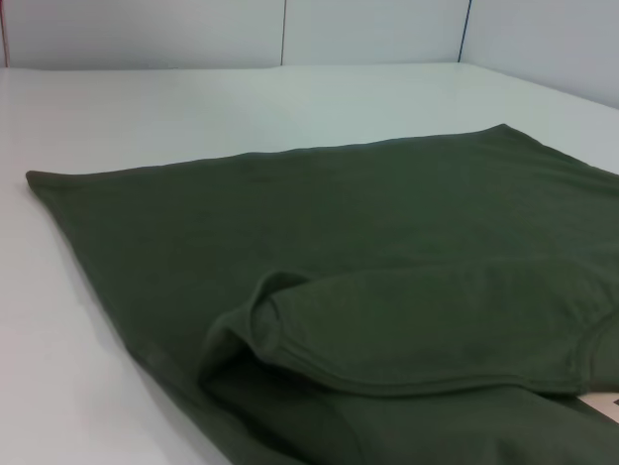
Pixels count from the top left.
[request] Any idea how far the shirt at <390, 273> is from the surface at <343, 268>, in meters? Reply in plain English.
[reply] The estimated distance from the surface at <343, 268> to the shirt at <390, 273> is 0.03 meters.
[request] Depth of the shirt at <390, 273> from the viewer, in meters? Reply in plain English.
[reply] The distance from the camera to the shirt at <390, 273> is 0.37 meters.
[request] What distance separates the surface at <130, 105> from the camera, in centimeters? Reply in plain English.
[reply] In this image, the depth of the surface at <130, 105> is roughly 68 centimeters.
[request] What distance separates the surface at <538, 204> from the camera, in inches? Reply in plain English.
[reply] The surface at <538, 204> appears at a camera distance of 20 inches.
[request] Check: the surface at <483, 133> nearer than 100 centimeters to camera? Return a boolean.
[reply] true
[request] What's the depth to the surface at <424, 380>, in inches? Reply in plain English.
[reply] The range from the camera to the surface at <424, 380> is 11 inches.
